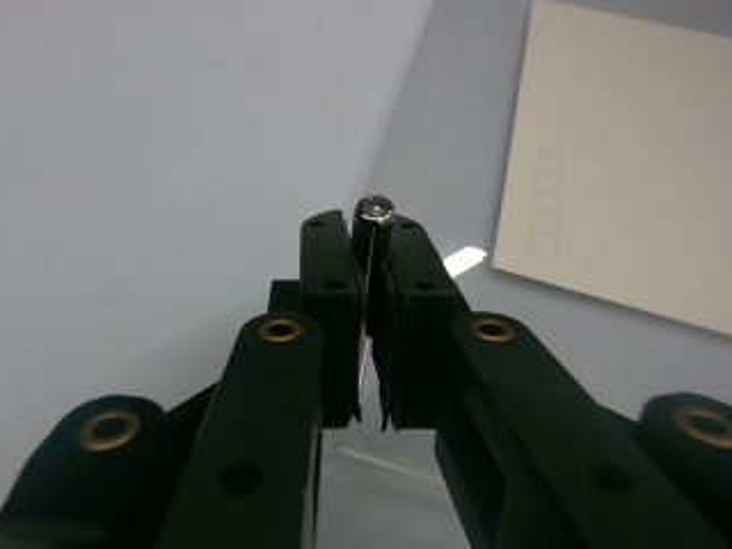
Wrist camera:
A straight line from the surface at x=202, y=339 to the upright screw near x=374, y=209 would be 68 millimeters long.
Of the two, the surface at x=17, y=216 and the upright screw near x=374, y=209, the farther is the surface at x=17, y=216.
Of the surface at x=380, y=353 and the surface at x=721, y=49, nearest the camera position is the surface at x=380, y=353.
Along the depth axis, the surface at x=506, y=115 lies beyond the surface at x=99, y=250 by 60 millimeters.
From where the picture was taken, the surface at x=202, y=339 is about 134 millimeters away.
Judging by eye, the surface at x=293, y=330 is 75 millimeters from the camera.
The distance from the surface at x=17, y=216 to the surface at x=721, y=49 is 320 millimeters.
